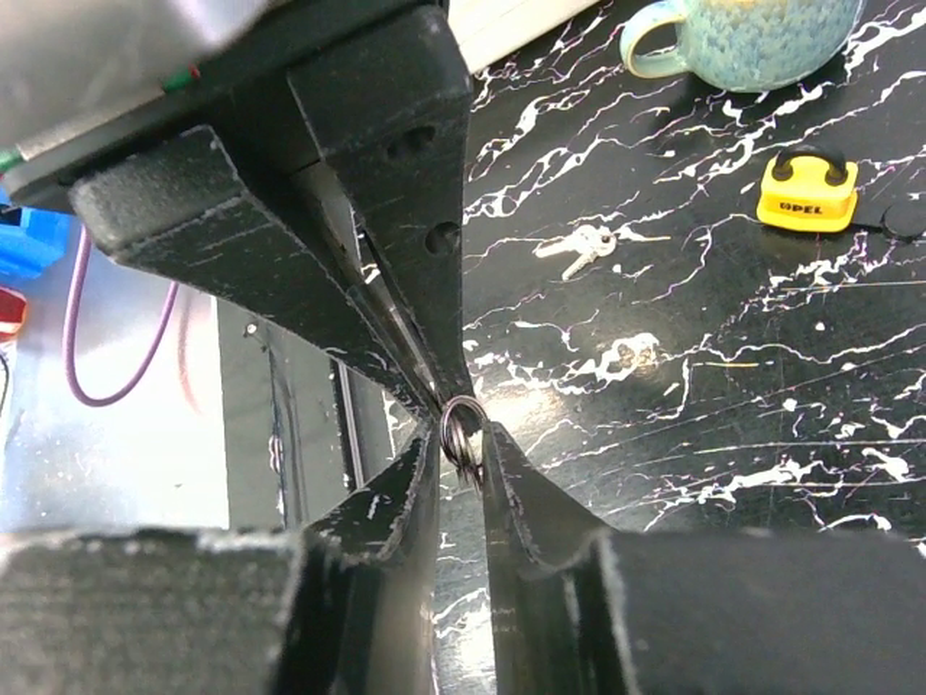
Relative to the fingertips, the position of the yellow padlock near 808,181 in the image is higher.
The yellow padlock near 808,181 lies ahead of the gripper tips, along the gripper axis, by 18.9 cm.
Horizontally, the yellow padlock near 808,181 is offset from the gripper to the right.
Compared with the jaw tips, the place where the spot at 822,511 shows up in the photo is lower.
